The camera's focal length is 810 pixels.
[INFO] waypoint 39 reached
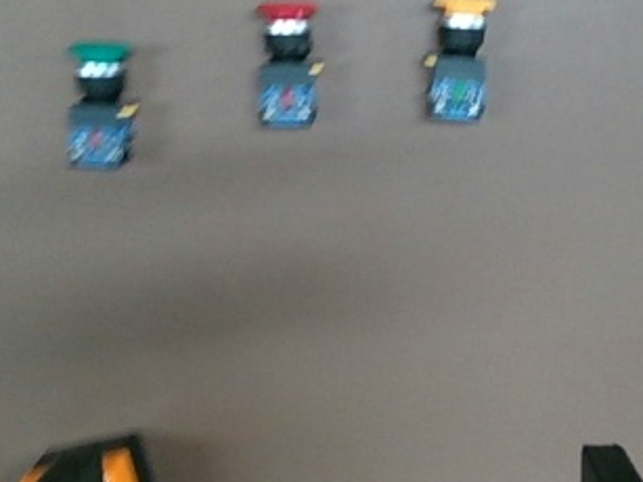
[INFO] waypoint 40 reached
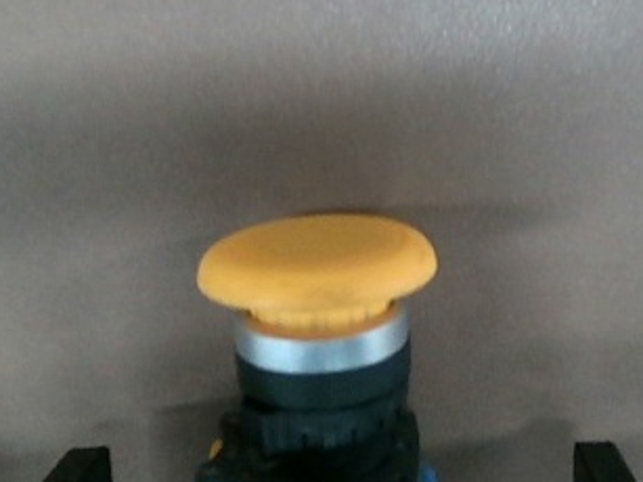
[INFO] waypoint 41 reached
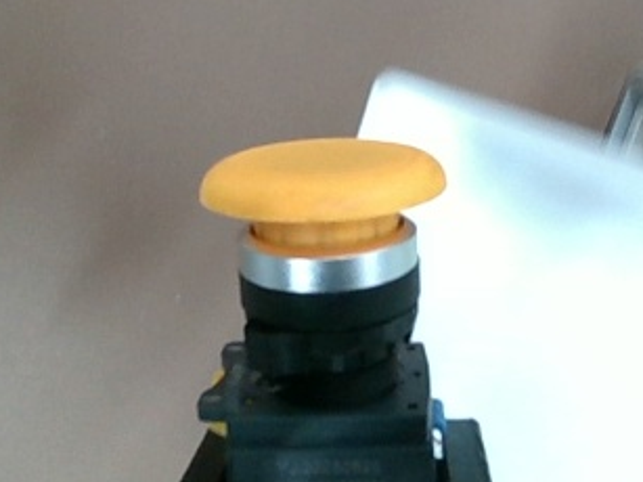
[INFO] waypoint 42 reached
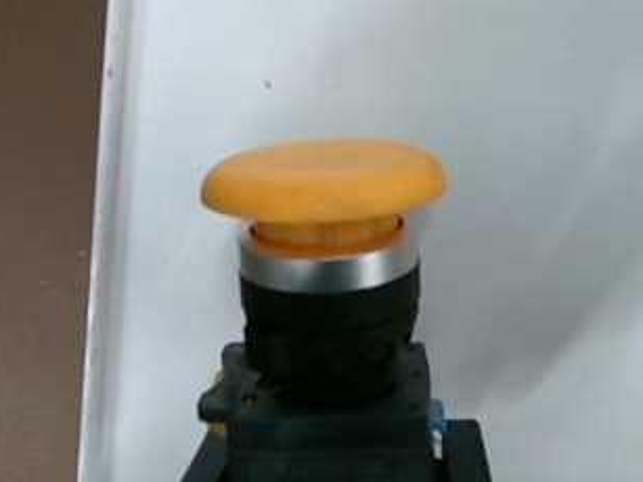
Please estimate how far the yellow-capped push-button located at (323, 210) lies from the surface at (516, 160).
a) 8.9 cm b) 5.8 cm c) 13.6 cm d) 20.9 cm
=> a
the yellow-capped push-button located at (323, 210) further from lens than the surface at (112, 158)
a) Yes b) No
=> b
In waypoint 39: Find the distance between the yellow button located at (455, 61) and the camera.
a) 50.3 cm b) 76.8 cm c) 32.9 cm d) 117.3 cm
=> a
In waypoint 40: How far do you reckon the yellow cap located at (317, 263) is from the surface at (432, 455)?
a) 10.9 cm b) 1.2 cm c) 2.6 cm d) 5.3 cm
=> d
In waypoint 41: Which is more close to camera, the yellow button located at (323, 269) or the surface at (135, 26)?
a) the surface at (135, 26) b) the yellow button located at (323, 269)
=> b
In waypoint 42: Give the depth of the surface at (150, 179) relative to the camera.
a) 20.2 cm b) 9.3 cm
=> a
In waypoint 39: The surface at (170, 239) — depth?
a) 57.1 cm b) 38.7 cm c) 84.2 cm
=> a
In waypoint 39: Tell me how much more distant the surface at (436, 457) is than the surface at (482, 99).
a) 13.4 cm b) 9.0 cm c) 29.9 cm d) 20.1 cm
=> b
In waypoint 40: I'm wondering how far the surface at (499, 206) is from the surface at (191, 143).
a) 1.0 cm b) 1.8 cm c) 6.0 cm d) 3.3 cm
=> c
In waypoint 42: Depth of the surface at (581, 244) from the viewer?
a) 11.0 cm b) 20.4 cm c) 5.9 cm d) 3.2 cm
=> b
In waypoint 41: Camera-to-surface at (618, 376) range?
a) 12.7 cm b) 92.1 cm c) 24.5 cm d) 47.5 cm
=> c
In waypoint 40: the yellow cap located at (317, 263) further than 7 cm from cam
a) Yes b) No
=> a
